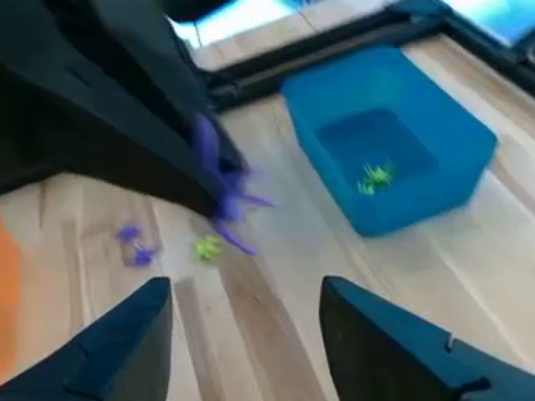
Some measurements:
In the photo, the yellow-green spider at (x=376, y=176) appears, relative to the purple spider at (x=230, y=191), more to the right.
the depth move for the purple spider at (x=230, y=191) to reach the yellow-green spider at (x=376, y=176), relative to the camera, is farther
The vertical direction in the image that takes the gripper toward the purple spider at (x=230, y=191) is up.
